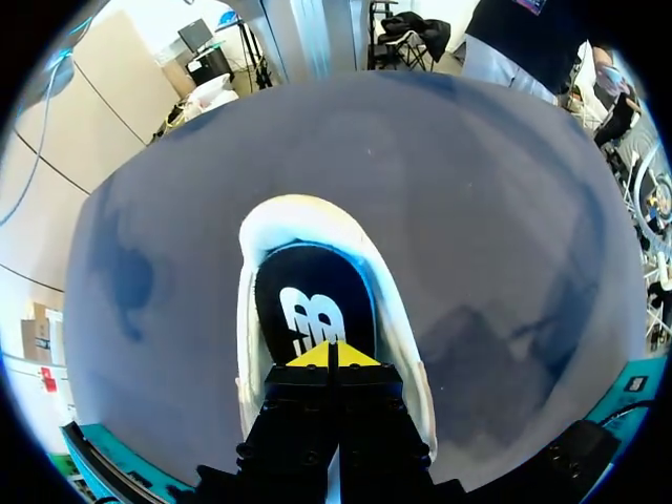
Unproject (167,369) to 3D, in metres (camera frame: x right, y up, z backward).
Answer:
(-0.198, -0.133, -0.182)

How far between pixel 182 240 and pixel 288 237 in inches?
8.66

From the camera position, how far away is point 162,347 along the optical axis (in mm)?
191

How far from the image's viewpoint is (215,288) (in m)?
0.204

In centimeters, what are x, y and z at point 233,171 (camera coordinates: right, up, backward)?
(-12.9, 10.9, -24.8)

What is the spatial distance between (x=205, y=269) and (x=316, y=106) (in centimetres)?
26.5

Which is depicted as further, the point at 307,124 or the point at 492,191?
the point at 307,124

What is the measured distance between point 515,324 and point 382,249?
6.16 inches

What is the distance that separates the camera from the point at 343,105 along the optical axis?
0.863 ft

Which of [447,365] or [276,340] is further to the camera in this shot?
[447,365]

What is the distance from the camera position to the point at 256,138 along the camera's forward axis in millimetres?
263

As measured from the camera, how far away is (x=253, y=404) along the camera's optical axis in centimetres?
8.6

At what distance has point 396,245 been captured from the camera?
0.638ft

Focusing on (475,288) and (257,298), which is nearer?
(257,298)

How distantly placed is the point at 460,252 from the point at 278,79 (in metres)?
0.803

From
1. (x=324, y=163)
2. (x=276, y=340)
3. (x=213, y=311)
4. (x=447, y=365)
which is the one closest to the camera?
(x=276, y=340)

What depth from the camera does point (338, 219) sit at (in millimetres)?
90

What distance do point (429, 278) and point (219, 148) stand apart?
0.322 metres

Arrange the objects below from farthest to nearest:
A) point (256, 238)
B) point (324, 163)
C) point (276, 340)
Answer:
1. point (324, 163)
2. point (276, 340)
3. point (256, 238)

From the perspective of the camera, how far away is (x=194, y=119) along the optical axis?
0.319 meters

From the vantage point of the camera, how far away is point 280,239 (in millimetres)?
89

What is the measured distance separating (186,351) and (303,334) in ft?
0.578

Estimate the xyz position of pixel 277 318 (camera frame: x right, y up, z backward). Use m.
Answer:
(-0.029, -0.031, -0.107)
